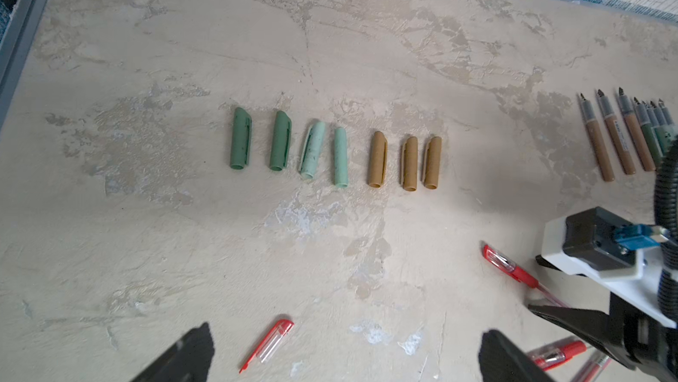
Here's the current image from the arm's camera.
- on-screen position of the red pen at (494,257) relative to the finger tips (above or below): Above
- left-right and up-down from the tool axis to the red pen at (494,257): Right: 16.6 centimetres, then down: 12.1 centimetres
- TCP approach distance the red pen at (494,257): 18.2 centimetres
